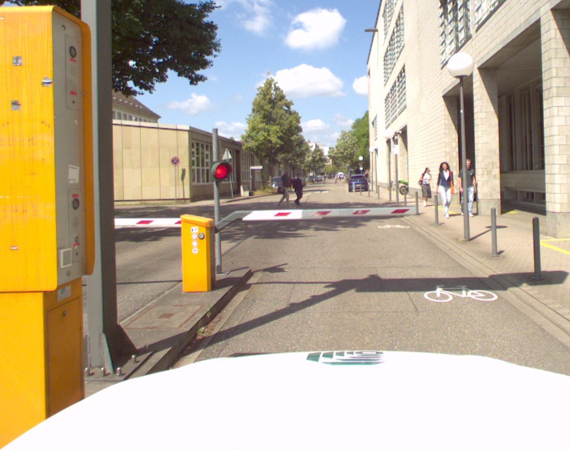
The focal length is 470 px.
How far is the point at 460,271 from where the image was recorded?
700cm

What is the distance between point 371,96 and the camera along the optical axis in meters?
66.1

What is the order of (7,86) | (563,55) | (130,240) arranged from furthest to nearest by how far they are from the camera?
(130,240), (563,55), (7,86)

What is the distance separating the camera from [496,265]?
702 centimetres

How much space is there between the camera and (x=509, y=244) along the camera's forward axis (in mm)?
8890

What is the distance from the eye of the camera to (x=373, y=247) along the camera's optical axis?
9.52 meters

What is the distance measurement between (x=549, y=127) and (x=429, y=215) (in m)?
6.92

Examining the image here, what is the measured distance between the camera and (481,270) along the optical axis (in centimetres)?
701

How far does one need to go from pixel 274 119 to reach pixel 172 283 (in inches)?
1662

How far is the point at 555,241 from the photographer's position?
28.9 ft

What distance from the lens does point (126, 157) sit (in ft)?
106

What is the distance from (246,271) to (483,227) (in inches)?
286

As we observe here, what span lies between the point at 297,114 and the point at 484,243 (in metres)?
40.1

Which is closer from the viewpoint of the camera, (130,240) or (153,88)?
(130,240)

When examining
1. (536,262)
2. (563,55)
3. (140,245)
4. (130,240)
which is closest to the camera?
(536,262)

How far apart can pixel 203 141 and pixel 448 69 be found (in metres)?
27.9

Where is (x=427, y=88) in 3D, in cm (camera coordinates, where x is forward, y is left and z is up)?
(2253, -728, 681)

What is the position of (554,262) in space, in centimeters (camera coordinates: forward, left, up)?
(708, -427, -58)

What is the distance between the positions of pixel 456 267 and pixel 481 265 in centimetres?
43

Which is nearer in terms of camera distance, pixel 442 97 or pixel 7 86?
pixel 7 86

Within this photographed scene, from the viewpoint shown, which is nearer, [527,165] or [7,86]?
[7,86]

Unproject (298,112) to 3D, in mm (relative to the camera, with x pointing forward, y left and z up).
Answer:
(47530, -1530, 11486)

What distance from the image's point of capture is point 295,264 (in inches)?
322
